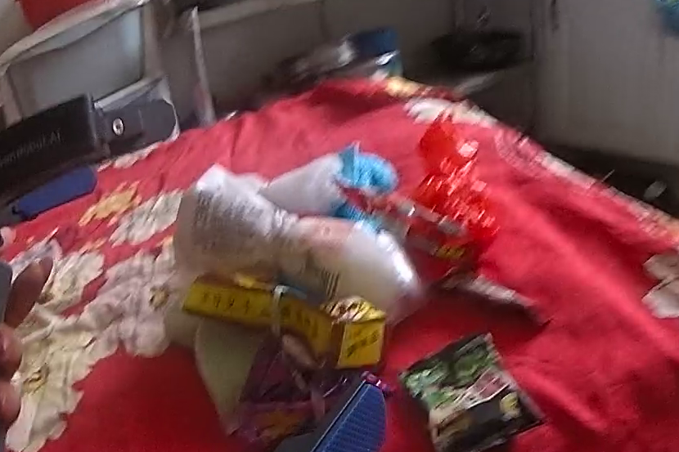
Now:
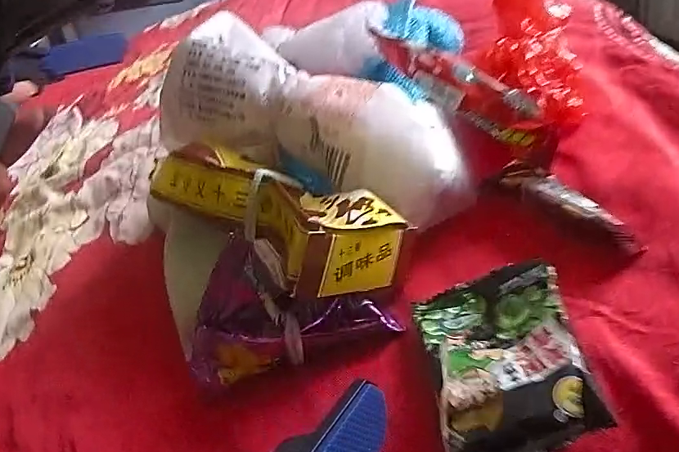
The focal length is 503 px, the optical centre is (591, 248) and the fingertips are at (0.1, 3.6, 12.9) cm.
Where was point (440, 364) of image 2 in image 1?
[424, 403]
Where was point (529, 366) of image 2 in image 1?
[483, 393]
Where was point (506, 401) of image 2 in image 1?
[471, 414]
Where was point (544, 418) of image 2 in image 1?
[497, 420]
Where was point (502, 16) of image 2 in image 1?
[426, 158]
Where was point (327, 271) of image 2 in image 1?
[342, 349]
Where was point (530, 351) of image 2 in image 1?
[482, 386]
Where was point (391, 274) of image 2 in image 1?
[379, 353]
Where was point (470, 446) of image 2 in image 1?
[453, 444]
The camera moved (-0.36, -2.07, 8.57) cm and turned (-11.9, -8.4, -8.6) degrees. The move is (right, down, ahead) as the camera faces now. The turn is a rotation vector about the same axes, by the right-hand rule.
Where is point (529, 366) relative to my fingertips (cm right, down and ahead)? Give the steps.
Match in image 1: (483, 393)
Lens distortion: small
With the camera's turn undone = (483, 393) rotated by (11.9, 8.4, 8.6) degrees = (549, 272)
Disparity in y = 272 - 366 = -94 px
Pixels from centre = 272 - 248 = 24 px
Depth = (focal length * move down - pixels from centre * move ahead) / disparity = (503 * (-2.07) - 24 * 8.57) / (-94) = (-1041.21 - 205.68) / (-94) = -1246.89 / (-94) = 13.3 cm
Right of the camera = (x - centre x) * depth / focal length = (529 - 591) * 13.3 / 503 = -1.6 cm
Down from the camera = (y - centre y) * depth / focal length = (366 - 248) * 13.3 / 503 = 3.1 cm
From the fingertips = (right, down, depth) - fingertips = (-1.6, 3.1, 13.3) - (0.1, 3.6, 12.9) = (-1.7, -0.5, 0.4) cm
Would the fingertips close on that exact spot? yes
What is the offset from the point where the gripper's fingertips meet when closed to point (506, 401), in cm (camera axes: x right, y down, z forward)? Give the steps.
Match in image 1: (471, 414)
Lens distortion: small
With the camera's turn undone = (471, 414) rotated by (11.9, 8.4, 8.6) degrees = (536, 289)
Disparity in y = 289 - 401 = -112 px
Pixels from centre = 289 - 248 = 41 px
Depth = (focal length * move down - pixels from centre * move ahead) / disparity = (503 * (-2.07) - 41 * 8.57) / (-112) = (-1041.21 - 351.37) / (-112) = -1392.58 / (-112) = 12.4 cm
Right of the camera: about -2.2 cm
Down from the camera: about 4.0 cm
From the fingertips = (right, down, depth) - fingertips = (-2.2, 4.0, 12.4) - (0.1, 3.6, 12.9) = (-2.3, 0.4, -0.5) cm
Would the fingertips close on that exact spot? maybe
